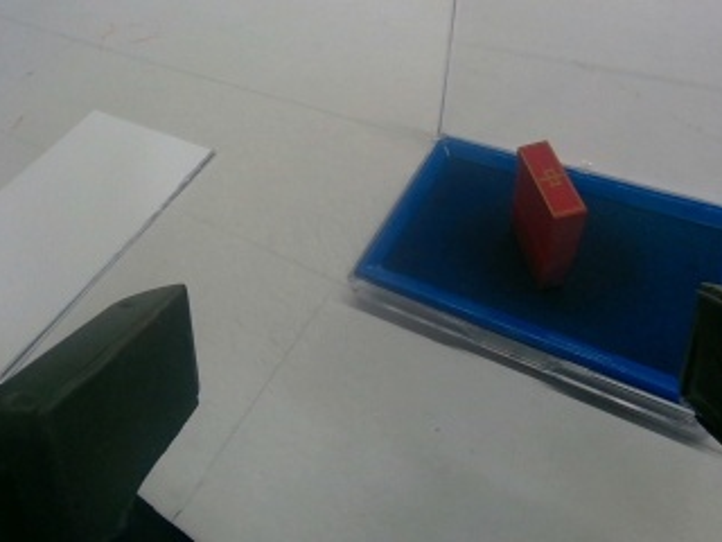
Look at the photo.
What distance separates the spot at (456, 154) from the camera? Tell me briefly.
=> Roughly 8.7 in from the viewpoint.
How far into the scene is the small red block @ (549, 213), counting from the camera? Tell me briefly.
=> 5.7 in or so.
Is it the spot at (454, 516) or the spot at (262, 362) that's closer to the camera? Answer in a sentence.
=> The spot at (454, 516) sits closer.
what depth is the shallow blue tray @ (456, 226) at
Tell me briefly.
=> Estimated at 7.9 in.
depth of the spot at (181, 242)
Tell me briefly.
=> 9.7 in, roughly.
